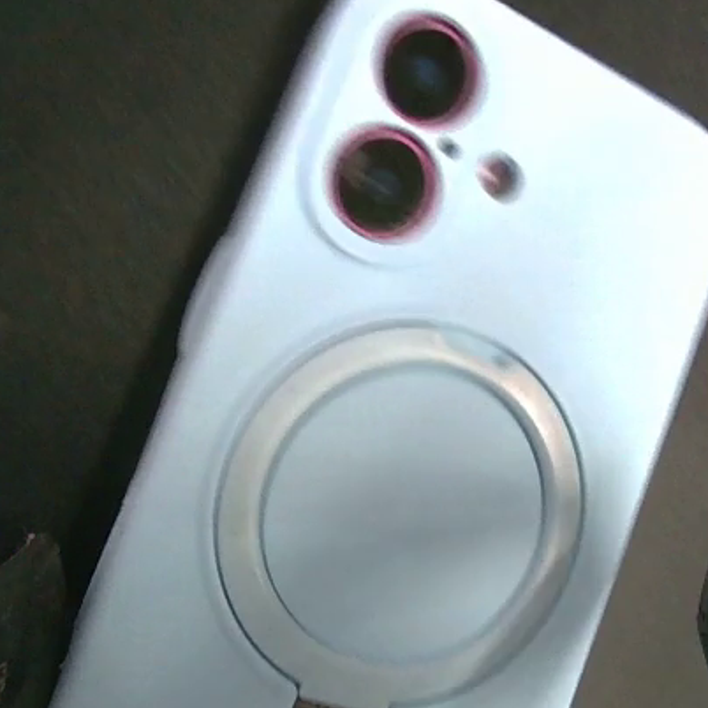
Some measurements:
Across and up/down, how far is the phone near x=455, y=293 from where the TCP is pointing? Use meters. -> 0.010 to the right, 0.036 up
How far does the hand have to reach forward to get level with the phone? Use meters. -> 0.019
